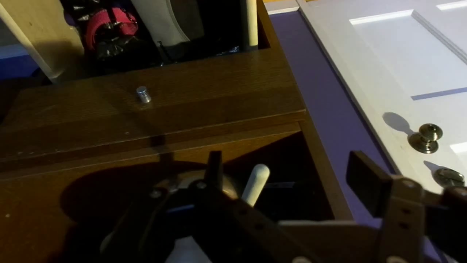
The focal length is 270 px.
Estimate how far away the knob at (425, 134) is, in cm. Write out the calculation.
Physical size ≈ 7.9 cm
Edge pixels: (420, 152), (429, 123)
Size in the image = √((429 − 420)² + (152 − 123)²) = 30 px
Distance from the camera = focal length × physical size / size in the image = 270 × 7.9 / 30 = 71.1 cm
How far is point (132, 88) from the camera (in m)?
0.341
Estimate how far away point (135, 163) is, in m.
0.302
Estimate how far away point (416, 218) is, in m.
0.089
